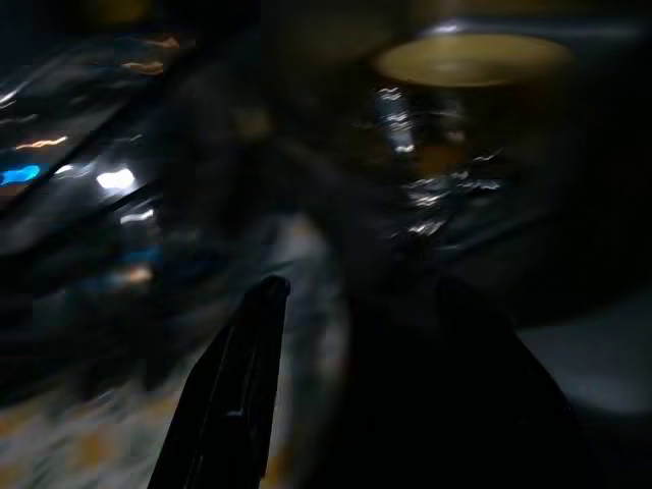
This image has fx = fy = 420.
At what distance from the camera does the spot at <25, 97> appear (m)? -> about 0.192 m
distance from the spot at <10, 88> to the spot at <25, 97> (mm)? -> about 8 mm
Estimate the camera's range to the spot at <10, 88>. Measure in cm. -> about 19.2 cm
